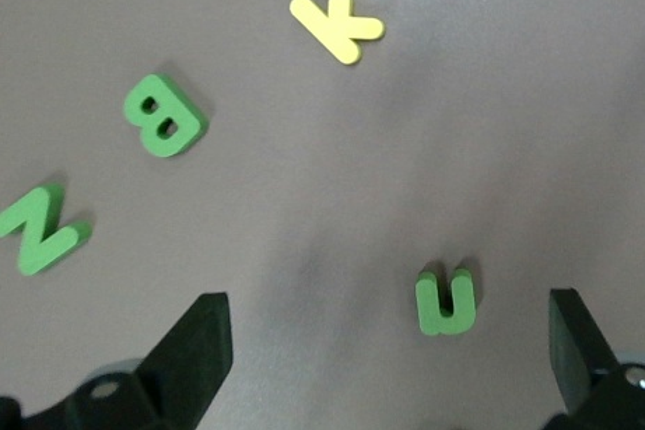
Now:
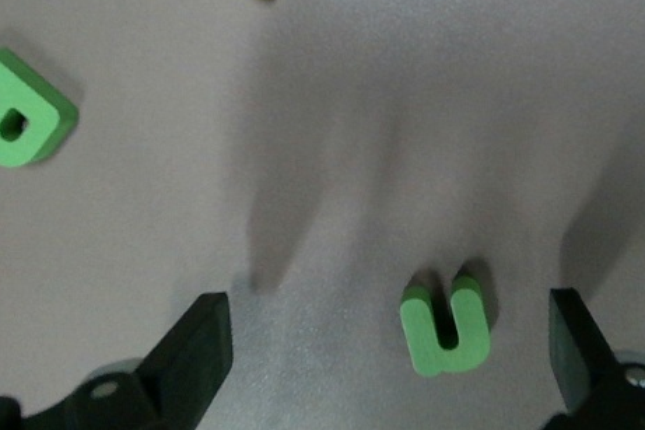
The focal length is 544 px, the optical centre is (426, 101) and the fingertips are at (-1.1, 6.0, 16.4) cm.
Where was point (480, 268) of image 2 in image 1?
[473, 263]
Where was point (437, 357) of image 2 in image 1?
[437, 322]
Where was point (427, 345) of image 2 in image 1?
[431, 312]
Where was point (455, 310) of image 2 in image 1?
[453, 289]
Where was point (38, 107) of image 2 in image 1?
[186, 118]
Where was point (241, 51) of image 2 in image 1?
[327, 96]
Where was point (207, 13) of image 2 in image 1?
[309, 68]
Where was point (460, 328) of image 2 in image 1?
[456, 303]
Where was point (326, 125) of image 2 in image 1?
[378, 152]
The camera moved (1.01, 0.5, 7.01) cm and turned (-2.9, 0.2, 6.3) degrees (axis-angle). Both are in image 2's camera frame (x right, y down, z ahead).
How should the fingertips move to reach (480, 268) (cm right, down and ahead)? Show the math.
Match in image 1: (473, 263)
Lens distortion: small
Without the rotation = (473, 263) rotated by (2.9, -0.2, -6.3) degrees = (486, 228)
Disparity in y = 228 − 268 = -40 px
Pixels from centre = 228 − 101 = 127 px
Depth = (focal length × move down − pixels from centre × move ahead) / disparity = (544 × 0.5 − 127 × 7.01) / (-40) = (272 − 890.27) / (-40) = -618.27 / (-40) = 15.5 cm
Right of the camera = (x − centre x) × depth / focal length = (480 − 426) × 15.5 / 544 = 1.5 cm
Down from the camera = (y − centre y) × depth / focal length = (268 − 101) × 15.5 / 544 = 4.8 cm
Offset = (right, down, depth) − fingertips = (1.5, 4.8, 15.5) − (-1.1, 6.0, 16.4) = (2.6, -1.2, -0.9) cm
Would the fingertips close on that exact spot? maybe
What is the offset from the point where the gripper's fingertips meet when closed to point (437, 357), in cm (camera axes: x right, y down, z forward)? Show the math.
Match in image 1: (437, 322)
Lens distortion: small
Without the rotation = (437, 322) rotated by (2.9, -0.2, -6.3) degrees = (457, 288)
Disparity in y = 288 − 357 = -69 px
Pixels from centre = 288 − 101 = 187 px
Depth = (focal length × move down − pixels from centre × move ahead) / disparity = (544 × 0.5 − 187 × 7.01) / (-69) = (272 − 1310.87) / (-69) = -1038.87 / (-69) = 15.1 cm
Right of the camera = (x − centre x) × depth / focal length = (437 − 426) × 15.1 / 544 = 0.3 cm
Down from the camera = (y − centre y) × depth / focal length = (357 − 101) × 15.1 / 544 = 7.1 cm
Offset = (right, down, depth) − fingertips = (0.3, 7.1, 15.1) − (-1.1, 6.0, 16.4) = (1.4, 1.1, -1.3) cm
Would the fingertips close on that exact spot? maybe
